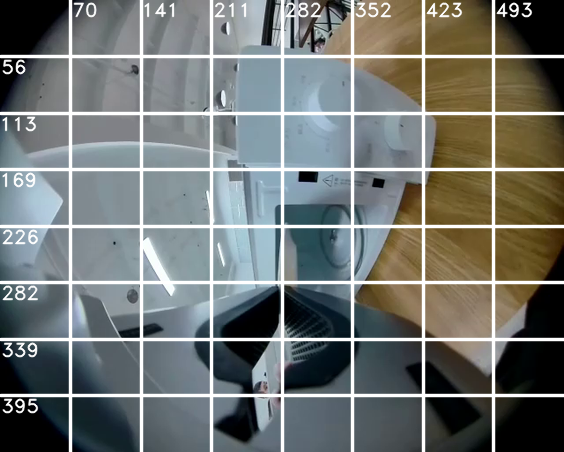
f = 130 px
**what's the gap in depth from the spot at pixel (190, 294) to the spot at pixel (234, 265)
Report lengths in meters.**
roughly 1.973m

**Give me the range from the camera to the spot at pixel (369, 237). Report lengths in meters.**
roughly 0.217m

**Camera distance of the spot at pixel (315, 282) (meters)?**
roughly 0.389m

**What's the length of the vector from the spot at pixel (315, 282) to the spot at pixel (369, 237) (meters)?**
roughly 0.239m

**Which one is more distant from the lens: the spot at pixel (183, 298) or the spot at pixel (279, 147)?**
the spot at pixel (183, 298)

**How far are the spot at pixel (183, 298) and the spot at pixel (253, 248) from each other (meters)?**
roughly 4.783m

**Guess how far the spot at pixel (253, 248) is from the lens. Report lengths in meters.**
roughly 0.169m

